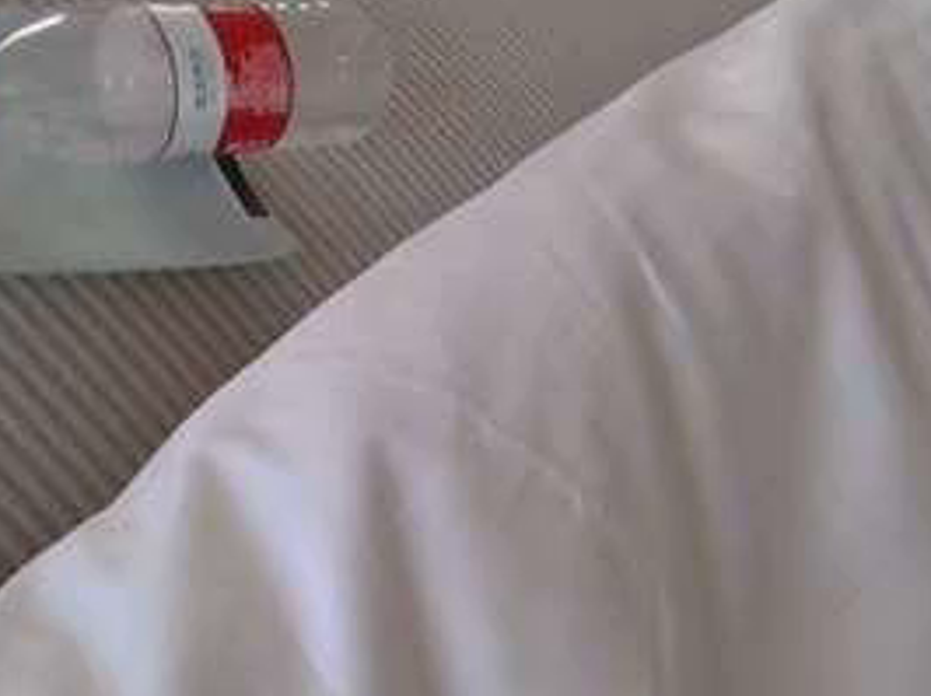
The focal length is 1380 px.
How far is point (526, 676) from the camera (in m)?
0.29
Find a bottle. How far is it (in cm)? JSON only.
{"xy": [131, 85], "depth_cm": 54.7}
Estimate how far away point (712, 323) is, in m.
0.41
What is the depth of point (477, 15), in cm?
81.7
